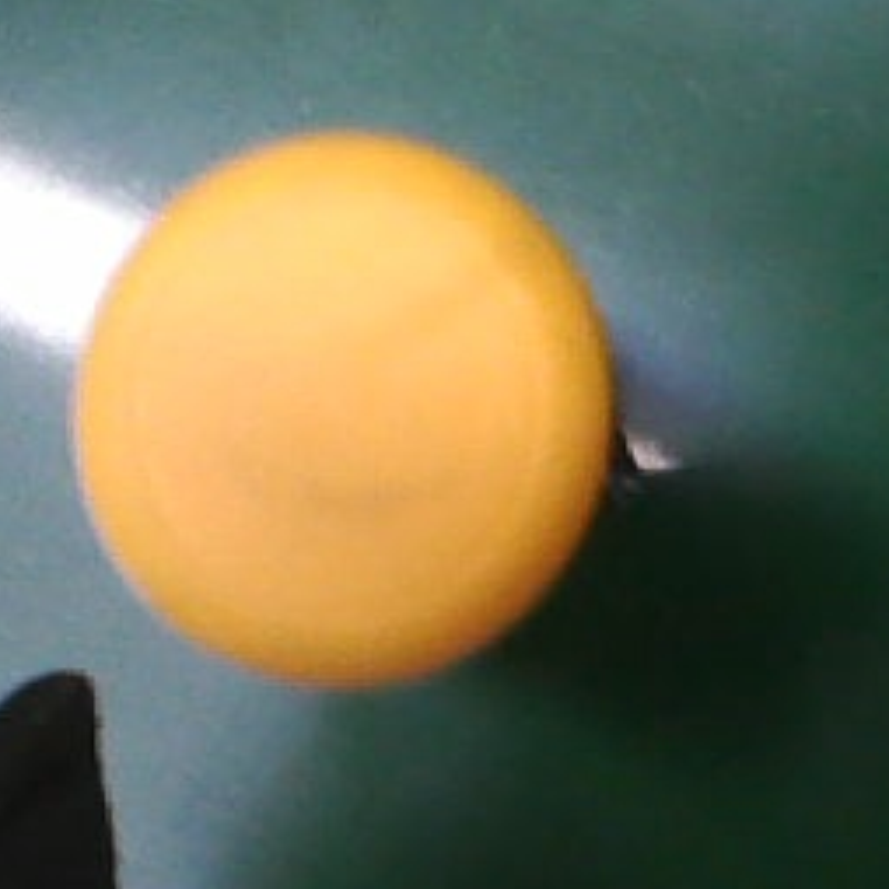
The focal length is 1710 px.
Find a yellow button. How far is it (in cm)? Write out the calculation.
Position in the image: (344, 404)
Endpoints: (225, 654), (467, 168)
Size in pixels = sqrt((467 - 225)**2 + (654 - 168)**2) = 543 px
Physical size ~ 3.4 cm
Distance = focal length * physical size / size in pixels = 1710 * 3.4 / 543 = 10.7 cm
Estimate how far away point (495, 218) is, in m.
0.109
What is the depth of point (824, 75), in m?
0.196
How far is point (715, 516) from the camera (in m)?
0.191
